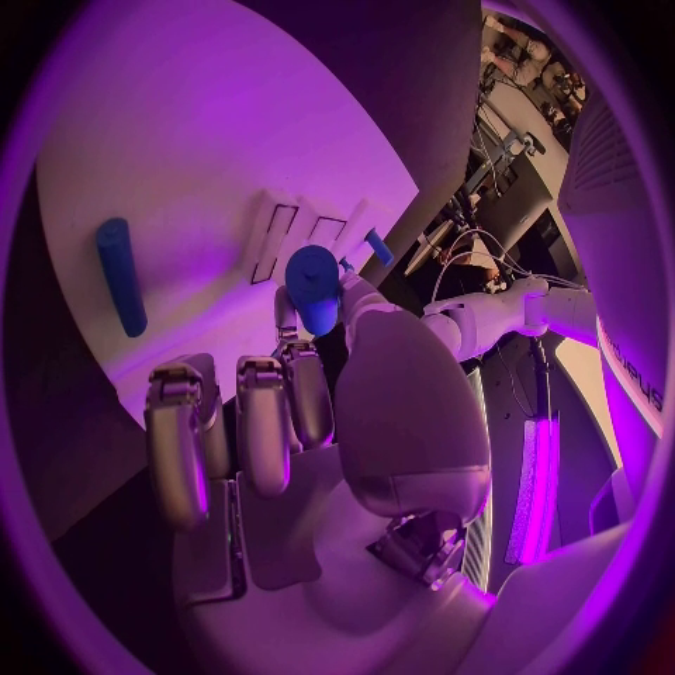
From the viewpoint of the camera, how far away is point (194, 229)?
0.078 m

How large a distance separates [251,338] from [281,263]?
0.112 m

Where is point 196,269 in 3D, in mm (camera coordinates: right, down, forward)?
(-83, -33, 95)

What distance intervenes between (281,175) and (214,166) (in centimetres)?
4.2

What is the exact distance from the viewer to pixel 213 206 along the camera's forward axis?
7.7 cm

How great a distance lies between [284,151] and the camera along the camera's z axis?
84 millimetres

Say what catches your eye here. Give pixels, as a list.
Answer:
- blue peg [123,276]

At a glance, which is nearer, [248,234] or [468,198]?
[248,234]

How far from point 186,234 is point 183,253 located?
0.011 meters

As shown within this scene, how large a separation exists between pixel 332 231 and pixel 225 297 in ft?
0.316

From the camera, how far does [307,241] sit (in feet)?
0.434

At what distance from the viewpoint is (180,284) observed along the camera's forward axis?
92 mm

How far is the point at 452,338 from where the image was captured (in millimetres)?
293

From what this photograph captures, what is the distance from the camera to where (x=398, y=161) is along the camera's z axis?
6.44 inches

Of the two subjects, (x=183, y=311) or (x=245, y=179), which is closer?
(x=245, y=179)

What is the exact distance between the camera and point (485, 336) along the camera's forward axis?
0.306 metres

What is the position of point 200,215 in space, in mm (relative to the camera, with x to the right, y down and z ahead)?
(-67, -49, 75)

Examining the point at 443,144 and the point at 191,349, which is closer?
the point at 191,349
